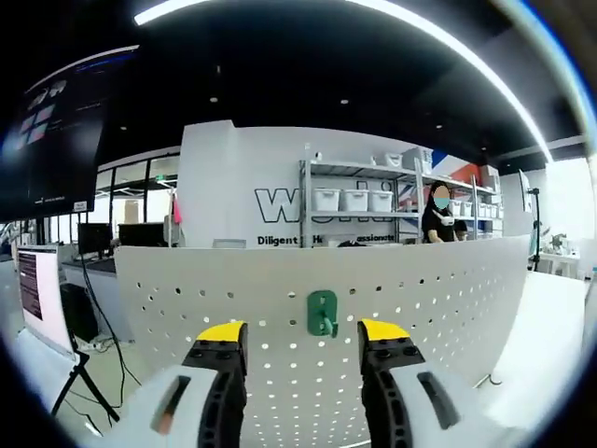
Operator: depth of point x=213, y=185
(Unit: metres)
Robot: 2.37 m
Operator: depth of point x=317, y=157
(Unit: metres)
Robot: 2.13 m
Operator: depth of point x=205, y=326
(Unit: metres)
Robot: 0.15 m
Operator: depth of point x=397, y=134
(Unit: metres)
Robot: 2.83 m
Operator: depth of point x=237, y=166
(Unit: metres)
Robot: 2.50 m
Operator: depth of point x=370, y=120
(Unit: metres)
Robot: 2.62 m
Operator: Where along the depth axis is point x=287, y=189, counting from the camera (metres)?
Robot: 2.61 m
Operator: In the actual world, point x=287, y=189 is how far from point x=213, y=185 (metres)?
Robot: 1.00 m
